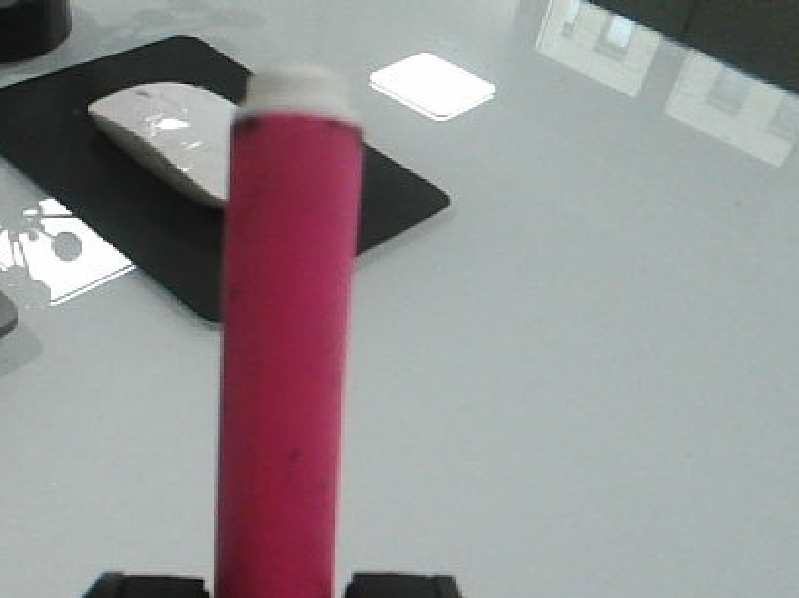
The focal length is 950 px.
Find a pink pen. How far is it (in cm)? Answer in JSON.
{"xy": [297, 147], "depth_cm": 9.2}
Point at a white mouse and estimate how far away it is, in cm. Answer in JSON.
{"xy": [170, 125], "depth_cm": 45.5}
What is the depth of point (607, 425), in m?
0.385
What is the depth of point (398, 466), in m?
0.355
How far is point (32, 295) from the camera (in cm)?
39.7
